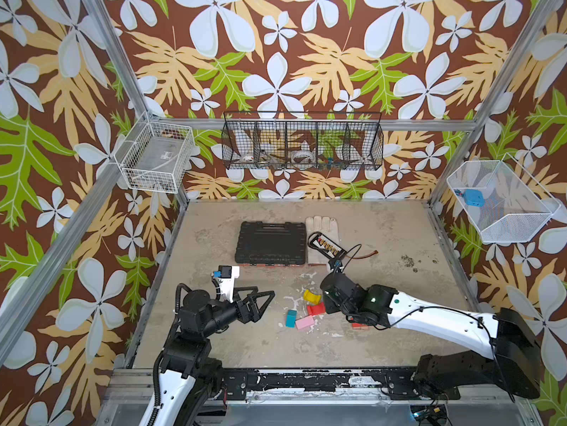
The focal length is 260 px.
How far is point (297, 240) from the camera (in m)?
1.031
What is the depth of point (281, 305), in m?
0.912
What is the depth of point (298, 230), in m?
1.054
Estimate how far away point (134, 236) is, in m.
0.882
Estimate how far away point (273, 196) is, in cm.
126.4
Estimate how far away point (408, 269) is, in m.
1.002
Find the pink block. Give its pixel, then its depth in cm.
(306, 321), 86.7 cm
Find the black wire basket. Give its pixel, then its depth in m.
(256, 140), 0.980 m
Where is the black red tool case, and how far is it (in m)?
(257, 244), 1.012 m
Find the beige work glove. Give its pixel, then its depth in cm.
(329, 226), 111.4 cm
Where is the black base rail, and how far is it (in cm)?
(391, 384), 75.7 cm
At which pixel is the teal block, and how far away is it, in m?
(290, 322), 0.869 m
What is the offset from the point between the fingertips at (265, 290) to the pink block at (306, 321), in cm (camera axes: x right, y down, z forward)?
12.1, 14.1, 15.0
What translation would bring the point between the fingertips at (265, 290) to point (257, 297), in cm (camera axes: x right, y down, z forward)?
-0.9, -0.3, -8.2
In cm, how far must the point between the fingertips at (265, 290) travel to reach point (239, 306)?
10.8
